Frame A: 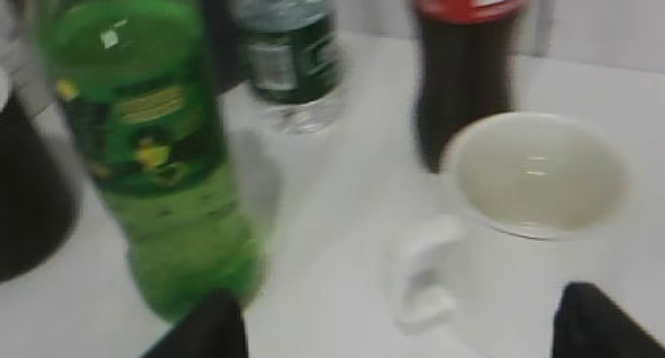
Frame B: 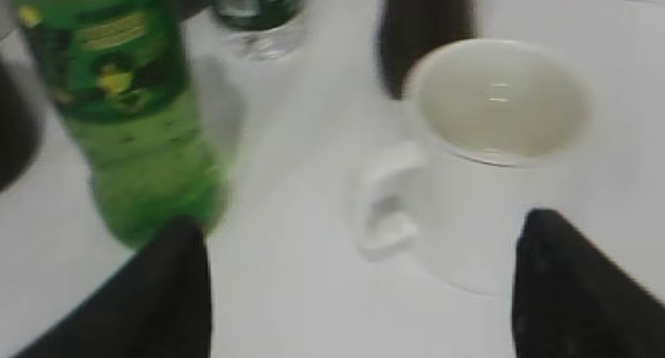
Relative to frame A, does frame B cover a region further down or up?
down

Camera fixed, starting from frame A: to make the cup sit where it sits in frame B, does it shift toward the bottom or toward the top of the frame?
toward the top

